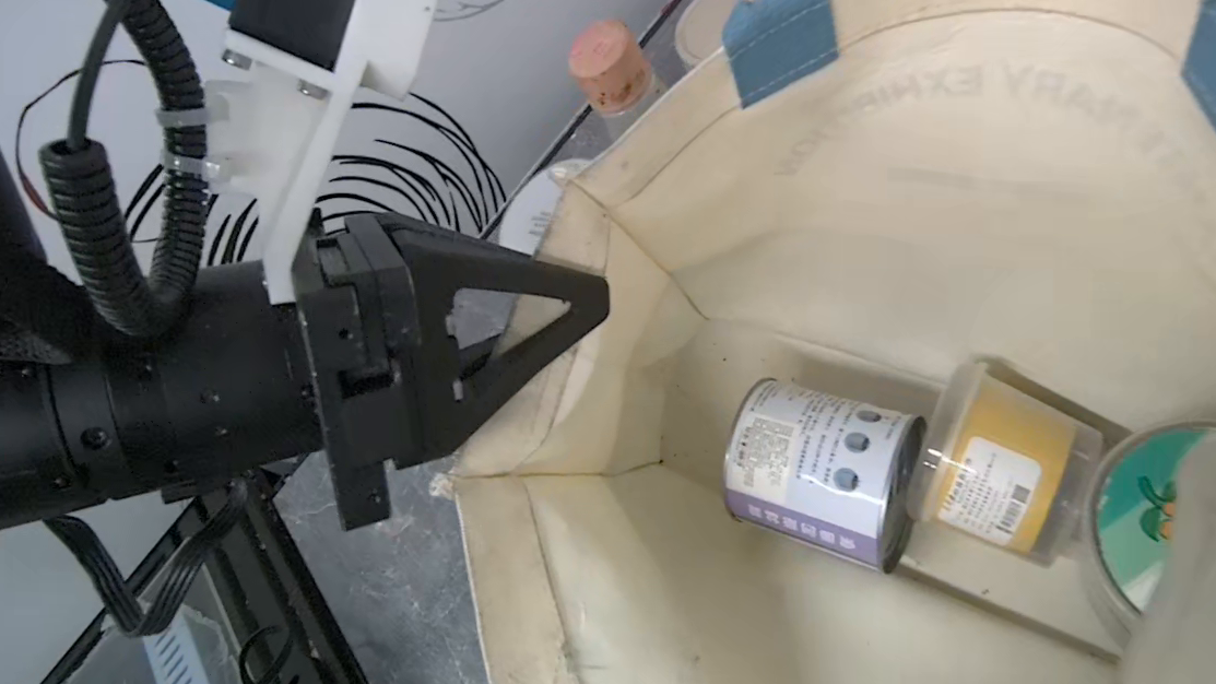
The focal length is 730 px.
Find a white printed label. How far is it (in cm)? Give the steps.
Pixel: (999, 478)
Opposite edges: (974, 533), (1008, 449)
Size in pixels = sqrt((1008 - 974)^2 + (533 - 449)^2) = 91 px
Physical size: about 3.8 cm
Depth = focal length * physical size / size in pixels = 730 * 3.8 / 91 = 30.5 cm
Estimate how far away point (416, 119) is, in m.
0.620
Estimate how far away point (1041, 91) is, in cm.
24.5
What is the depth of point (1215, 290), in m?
0.249
